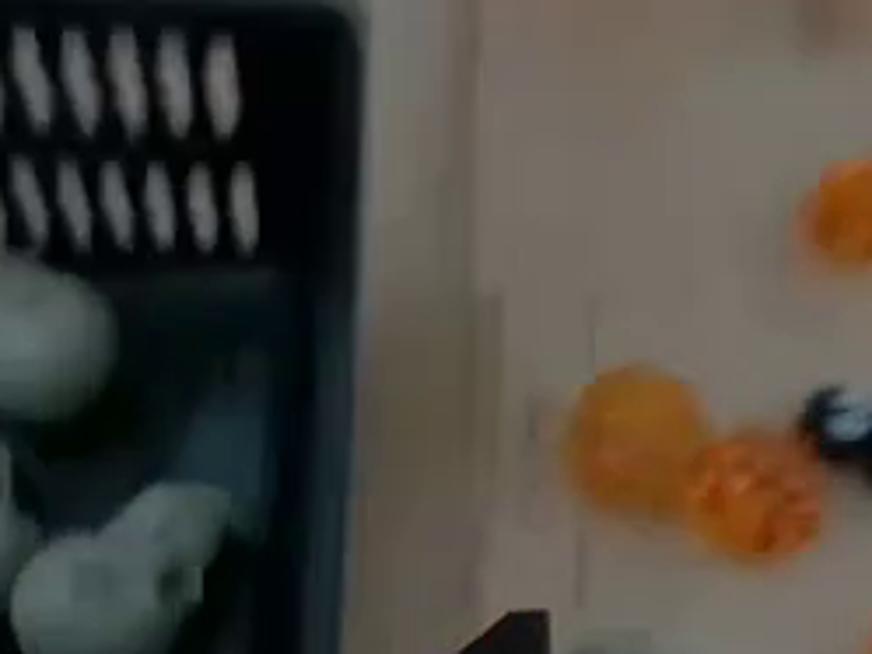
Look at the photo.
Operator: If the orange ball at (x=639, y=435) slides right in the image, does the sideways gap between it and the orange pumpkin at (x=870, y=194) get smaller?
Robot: Yes.
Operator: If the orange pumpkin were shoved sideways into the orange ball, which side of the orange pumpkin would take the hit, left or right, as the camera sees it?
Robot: Left.
